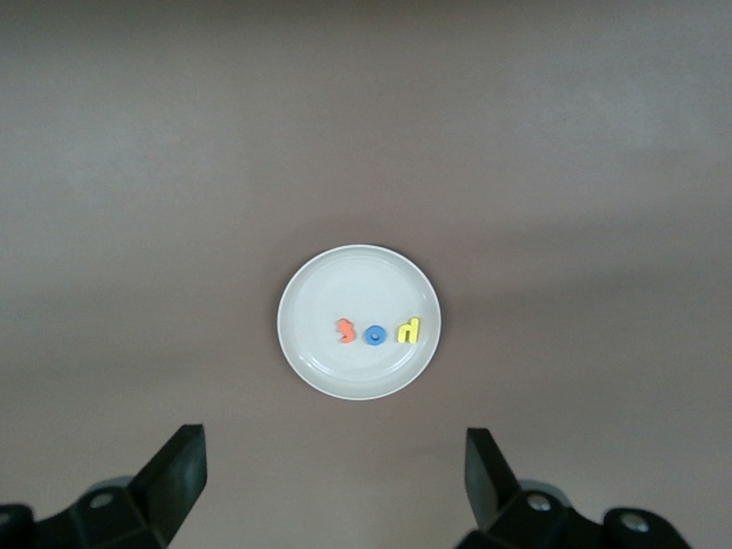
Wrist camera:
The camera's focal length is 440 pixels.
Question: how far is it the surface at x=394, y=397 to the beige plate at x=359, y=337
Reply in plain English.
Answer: Around 96 millimetres, point to point.

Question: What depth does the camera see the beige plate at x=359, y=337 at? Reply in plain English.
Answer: Close to 562 millimetres.

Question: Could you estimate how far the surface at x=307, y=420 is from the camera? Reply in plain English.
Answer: The camera is 588 millimetres from the surface at x=307, y=420.

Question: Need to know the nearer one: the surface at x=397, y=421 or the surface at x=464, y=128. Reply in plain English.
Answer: The surface at x=464, y=128 sits closer.

